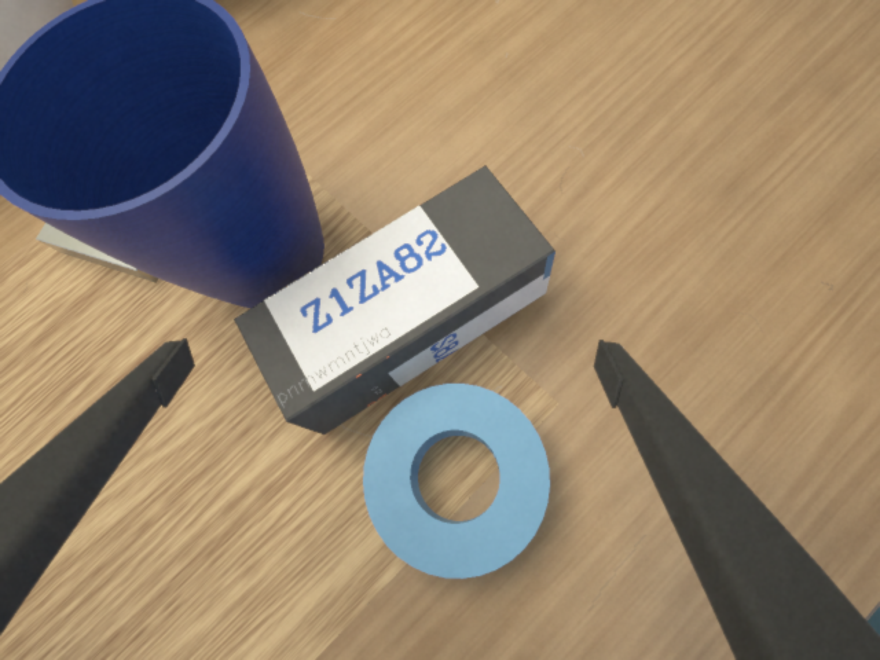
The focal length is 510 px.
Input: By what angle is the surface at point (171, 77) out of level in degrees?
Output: 85
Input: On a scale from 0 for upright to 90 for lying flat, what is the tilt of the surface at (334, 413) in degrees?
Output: 0
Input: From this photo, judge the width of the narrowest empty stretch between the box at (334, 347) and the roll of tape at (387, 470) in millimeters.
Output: 10
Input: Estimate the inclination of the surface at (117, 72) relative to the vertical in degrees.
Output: 4
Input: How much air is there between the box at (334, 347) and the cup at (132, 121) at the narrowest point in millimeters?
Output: 10
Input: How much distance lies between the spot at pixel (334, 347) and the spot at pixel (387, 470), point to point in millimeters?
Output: 48
